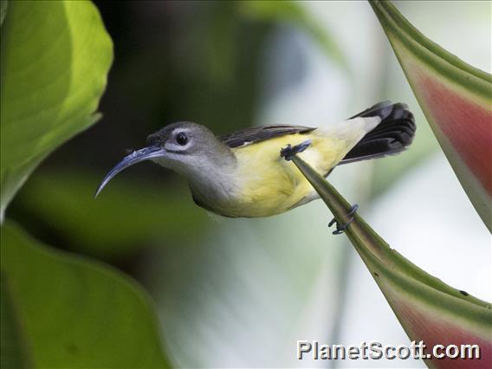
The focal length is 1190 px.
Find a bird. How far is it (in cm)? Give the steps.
Position in the image: (262, 164)
Opposite edges: (98, 187), (412, 135)
Span in pixels = √((412 − 98)² + (187 − 135)²) = 318 px
Real span ≈ 14.5 cm
Distance = focal length × real span ÷ span in pixels = 1190 × 14.5 ÷ 318 = 54.3 cm
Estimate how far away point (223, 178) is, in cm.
54.1
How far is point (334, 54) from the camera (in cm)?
79.6
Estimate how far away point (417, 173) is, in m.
0.665
